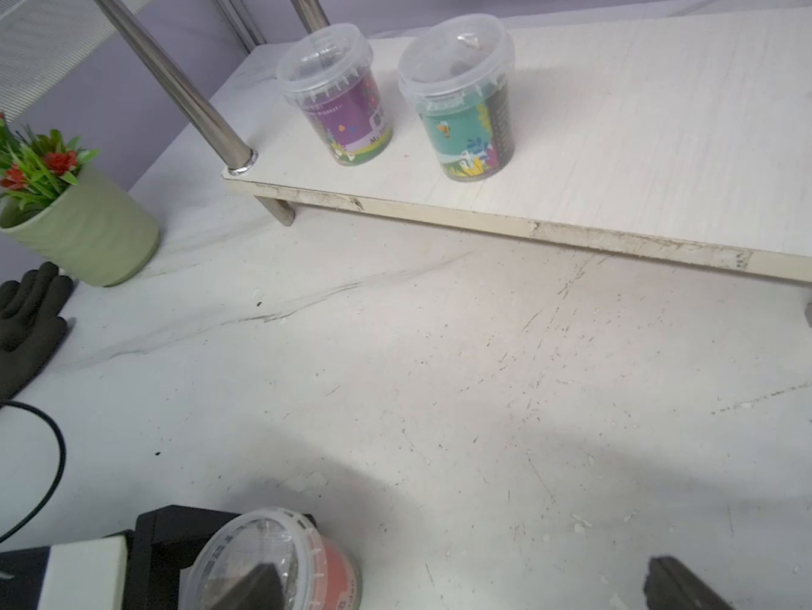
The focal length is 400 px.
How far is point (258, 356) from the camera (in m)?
0.346
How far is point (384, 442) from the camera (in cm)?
27.6
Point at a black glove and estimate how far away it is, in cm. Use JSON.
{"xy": [17, 333], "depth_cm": 43.2}
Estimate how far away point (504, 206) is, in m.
0.258
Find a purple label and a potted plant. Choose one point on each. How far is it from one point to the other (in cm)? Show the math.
Purple label: at (349, 122), depth ≈ 29.5 cm
Potted plant: at (68, 215), depth ≈ 39.0 cm
Difference in the image plane ≈ 30.0 cm
Depth difference = 39.0 - 29.5 = 9.5 cm
Distance = sqrt(difference in the image plane^2 + depth difference^2) = sqrt(30.0^2 + 9.5^2) = 31.5 cm
